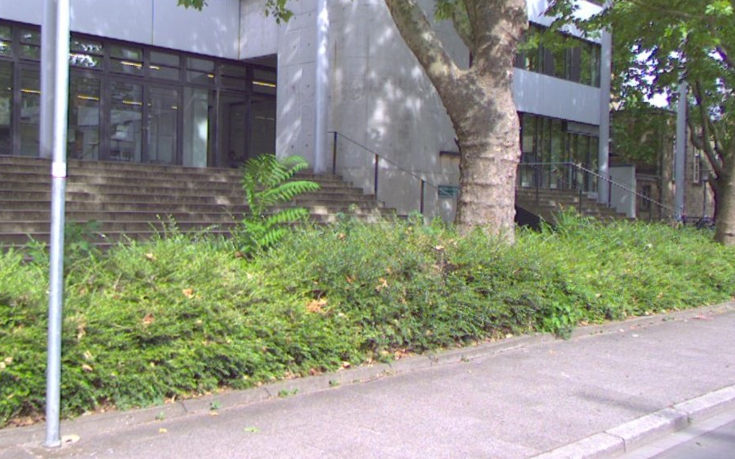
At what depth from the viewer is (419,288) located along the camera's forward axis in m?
7.74

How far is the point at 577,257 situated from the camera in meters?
10.9

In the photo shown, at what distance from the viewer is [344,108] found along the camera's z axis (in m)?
20.2

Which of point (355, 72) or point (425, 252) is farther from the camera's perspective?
point (355, 72)

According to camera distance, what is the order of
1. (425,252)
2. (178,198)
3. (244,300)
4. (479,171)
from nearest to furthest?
(244,300) < (425,252) < (479,171) < (178,198)

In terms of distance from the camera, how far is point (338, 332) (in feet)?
21.7

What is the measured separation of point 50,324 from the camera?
4.91 m

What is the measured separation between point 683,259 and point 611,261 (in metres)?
2.27

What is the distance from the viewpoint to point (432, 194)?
70.4 feet

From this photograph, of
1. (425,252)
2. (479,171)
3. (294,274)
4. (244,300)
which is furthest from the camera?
(479,171)

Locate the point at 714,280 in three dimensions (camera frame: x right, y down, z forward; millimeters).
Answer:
(5255, 746, 13655)

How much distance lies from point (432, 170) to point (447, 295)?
1375cm

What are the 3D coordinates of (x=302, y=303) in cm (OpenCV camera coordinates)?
(-54, 58, 653)

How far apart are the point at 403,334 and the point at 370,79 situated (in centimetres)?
1385

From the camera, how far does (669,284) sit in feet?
40.3

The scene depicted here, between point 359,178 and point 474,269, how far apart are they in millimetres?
12284

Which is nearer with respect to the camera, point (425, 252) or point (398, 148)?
point (425, 252)

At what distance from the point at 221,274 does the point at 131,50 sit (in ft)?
51.9

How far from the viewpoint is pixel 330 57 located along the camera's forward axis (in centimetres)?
2023

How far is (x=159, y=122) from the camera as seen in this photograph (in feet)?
81.8

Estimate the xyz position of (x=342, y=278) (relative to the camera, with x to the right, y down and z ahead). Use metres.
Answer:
(-0.23, 0.41, 7.07)

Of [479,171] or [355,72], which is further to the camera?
[355,72]

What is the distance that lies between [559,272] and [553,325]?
1.85 feet
